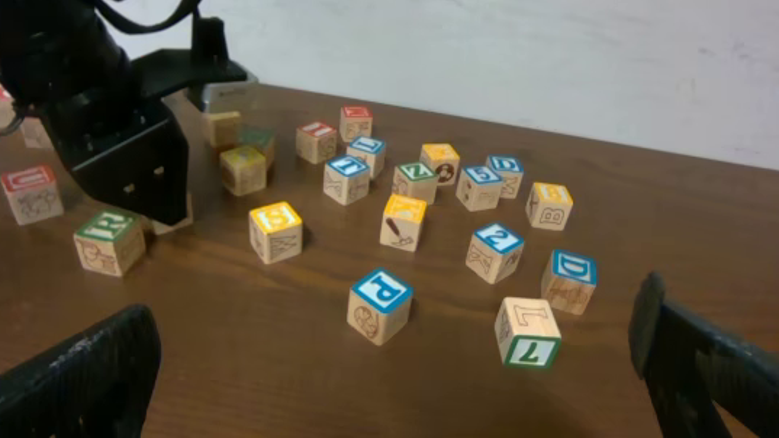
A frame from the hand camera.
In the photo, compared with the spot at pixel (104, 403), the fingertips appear higher.
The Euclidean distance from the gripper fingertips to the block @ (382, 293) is 20.5 centimetres.
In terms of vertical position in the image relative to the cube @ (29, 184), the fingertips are further down.
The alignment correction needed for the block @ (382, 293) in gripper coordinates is 0.7 centimetres left and 11.9 centimetres down.
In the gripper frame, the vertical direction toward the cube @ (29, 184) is down.
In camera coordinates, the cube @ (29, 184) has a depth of 34.1 centimetres.
